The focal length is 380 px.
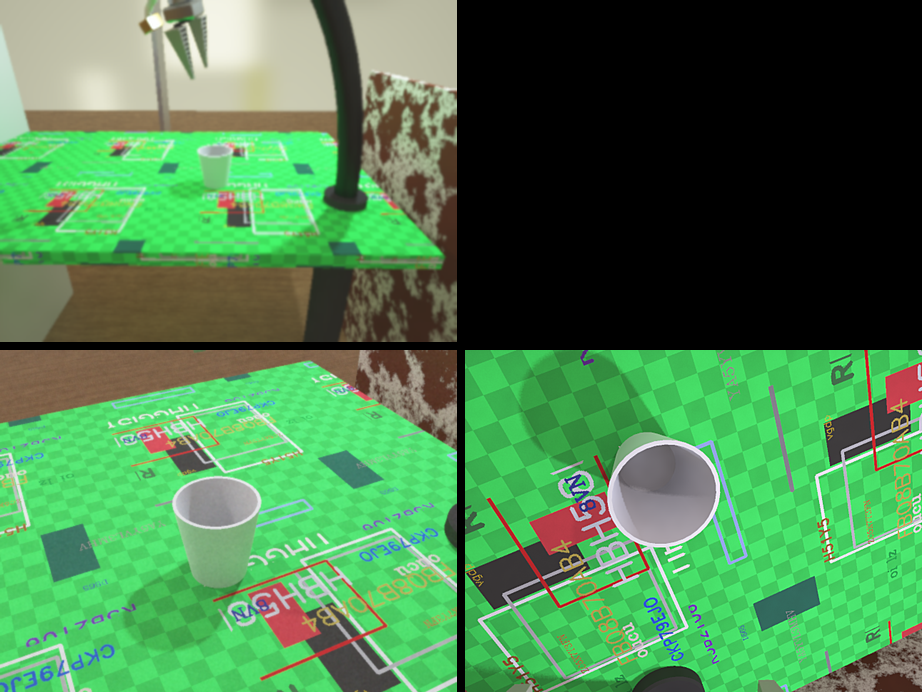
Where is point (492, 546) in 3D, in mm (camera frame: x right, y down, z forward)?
(-178, 23, 341)

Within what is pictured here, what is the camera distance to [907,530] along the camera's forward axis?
1.535 feet

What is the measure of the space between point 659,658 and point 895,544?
12.46 inches

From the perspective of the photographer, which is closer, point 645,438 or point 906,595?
point 645,438

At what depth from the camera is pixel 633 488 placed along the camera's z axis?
349 mm

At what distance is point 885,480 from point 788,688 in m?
0.308

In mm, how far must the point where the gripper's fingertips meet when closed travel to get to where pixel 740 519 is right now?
302

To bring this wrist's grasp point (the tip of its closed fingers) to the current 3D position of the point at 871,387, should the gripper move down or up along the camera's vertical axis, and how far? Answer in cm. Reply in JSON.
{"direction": "up", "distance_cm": 17.7}

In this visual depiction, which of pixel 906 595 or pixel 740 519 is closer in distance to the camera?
pixel 740 519

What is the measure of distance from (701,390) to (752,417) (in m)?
0.056

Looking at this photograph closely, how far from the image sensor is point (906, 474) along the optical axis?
431mm

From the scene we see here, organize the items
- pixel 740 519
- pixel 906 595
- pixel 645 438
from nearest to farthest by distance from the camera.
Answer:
pixel 645 438, pixel 740 519, pixel 906 595

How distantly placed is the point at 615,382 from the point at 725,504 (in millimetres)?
155

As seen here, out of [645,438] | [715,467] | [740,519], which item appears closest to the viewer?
[645,438]

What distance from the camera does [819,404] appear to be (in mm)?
368

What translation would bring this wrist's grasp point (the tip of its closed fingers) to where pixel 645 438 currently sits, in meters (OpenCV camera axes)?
(-0.022, -0.108, 0.176)

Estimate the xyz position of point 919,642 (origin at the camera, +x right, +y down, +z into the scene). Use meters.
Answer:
(0.398, 0.215, 0.675)

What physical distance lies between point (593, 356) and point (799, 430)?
0.199 m

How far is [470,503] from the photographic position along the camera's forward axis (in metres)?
0.321

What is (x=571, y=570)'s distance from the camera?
0.371 meters

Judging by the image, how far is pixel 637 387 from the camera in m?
0.318

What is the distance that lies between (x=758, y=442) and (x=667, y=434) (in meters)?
0.089

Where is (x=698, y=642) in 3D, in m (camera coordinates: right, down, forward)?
(0.006, 0.142, 0.452)

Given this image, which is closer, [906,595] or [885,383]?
[885,383]

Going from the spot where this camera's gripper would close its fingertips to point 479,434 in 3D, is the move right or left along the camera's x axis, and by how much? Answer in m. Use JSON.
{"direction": "left", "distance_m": 0.155}

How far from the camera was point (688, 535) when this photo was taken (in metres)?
0.292

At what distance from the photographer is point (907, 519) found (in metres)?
0.460
